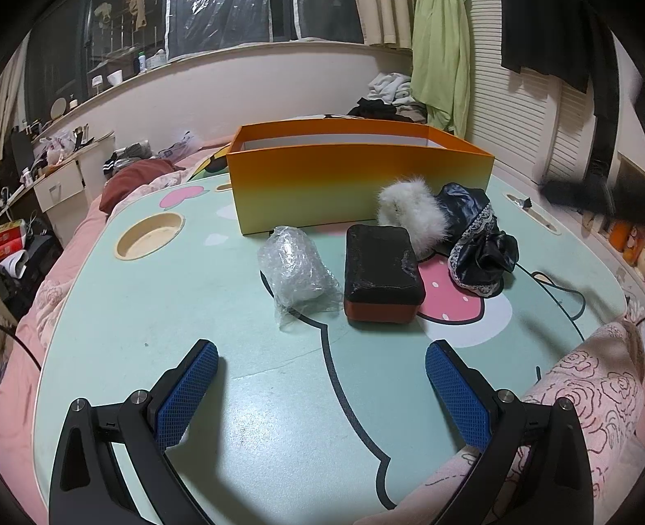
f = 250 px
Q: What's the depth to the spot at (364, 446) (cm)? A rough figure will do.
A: About 8 cm.
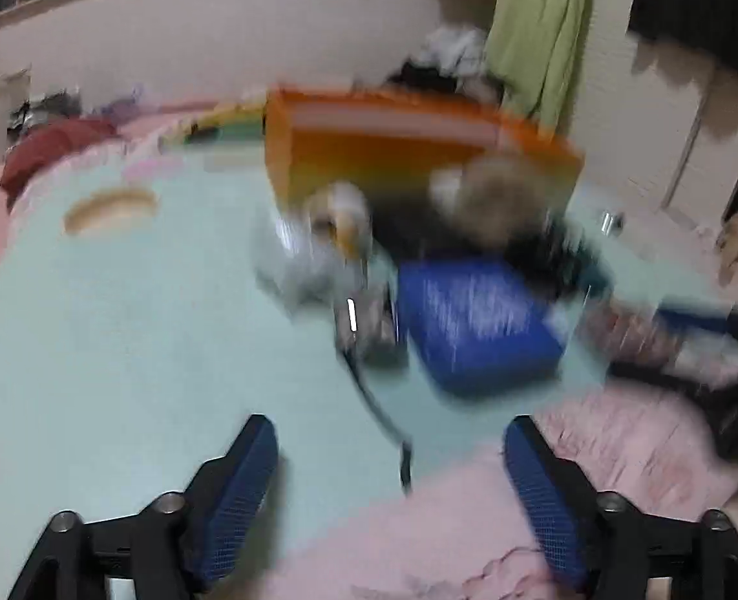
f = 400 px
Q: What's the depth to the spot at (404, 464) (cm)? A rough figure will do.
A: About 13 cm.
